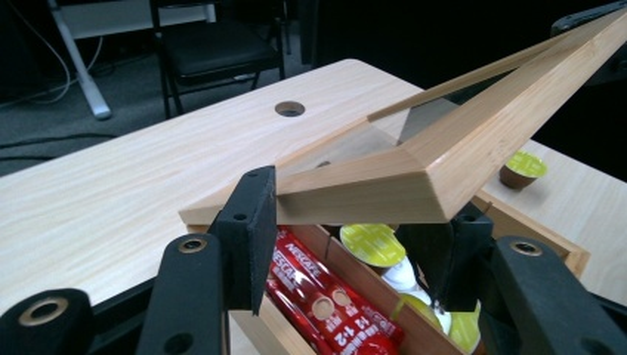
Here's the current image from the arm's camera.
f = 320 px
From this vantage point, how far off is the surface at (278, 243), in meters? 0.26 m
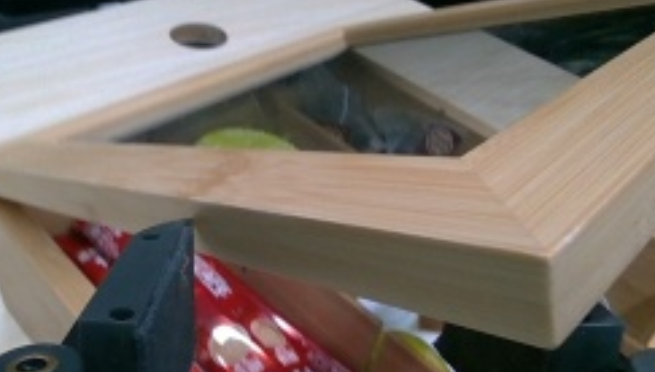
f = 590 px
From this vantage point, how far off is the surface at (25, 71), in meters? 0.42 m
